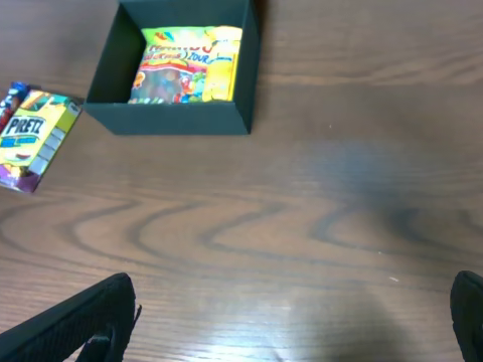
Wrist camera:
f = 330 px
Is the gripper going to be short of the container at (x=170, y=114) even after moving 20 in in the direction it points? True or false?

False.

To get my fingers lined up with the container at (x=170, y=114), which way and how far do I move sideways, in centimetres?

14.9 left

